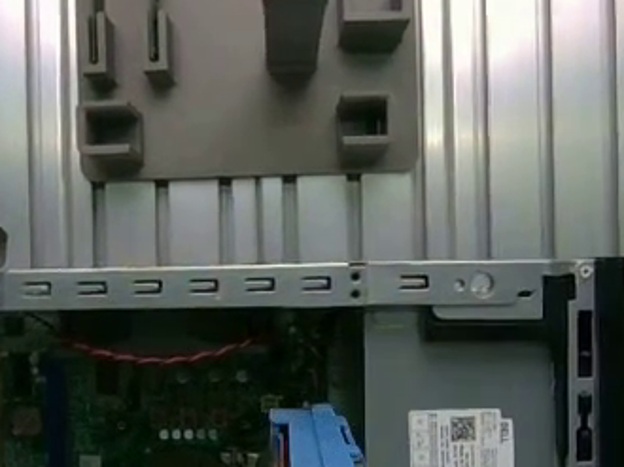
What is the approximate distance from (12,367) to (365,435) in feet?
0.79

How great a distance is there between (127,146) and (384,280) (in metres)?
0.20

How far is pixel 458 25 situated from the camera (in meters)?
0.48

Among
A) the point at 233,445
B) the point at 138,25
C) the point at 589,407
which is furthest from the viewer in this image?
the point at 138,25

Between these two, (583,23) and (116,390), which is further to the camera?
(583,23)

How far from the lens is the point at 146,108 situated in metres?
0.46

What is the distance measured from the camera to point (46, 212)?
0.46m

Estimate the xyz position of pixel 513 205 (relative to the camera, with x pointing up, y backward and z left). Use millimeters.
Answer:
(17, -473, -124)

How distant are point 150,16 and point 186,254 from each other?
0.14m

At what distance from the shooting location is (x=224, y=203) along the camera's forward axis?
0.47 m

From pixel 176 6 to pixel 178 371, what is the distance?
0.22m

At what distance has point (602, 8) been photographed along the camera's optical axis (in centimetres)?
48.4

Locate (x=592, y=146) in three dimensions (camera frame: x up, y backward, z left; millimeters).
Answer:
(53, -478, -173)

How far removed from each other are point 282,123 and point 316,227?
67mm

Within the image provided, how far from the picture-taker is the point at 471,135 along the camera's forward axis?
0.47 m

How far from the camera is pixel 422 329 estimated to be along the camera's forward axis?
12.03 inches

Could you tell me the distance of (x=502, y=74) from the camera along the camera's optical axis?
1.571 feet

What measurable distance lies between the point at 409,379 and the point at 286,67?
0.23 m

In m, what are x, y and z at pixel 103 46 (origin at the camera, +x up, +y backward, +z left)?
(0.109, -0.441, 0.123)

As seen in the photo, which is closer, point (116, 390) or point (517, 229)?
point (116, 390)

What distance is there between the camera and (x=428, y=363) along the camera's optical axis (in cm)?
30.5

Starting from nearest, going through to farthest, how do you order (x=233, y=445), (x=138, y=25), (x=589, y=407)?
(x=589, y=407) → (x=233, y=445) → (x=138, y=25)

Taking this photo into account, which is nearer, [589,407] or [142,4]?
[589,407]
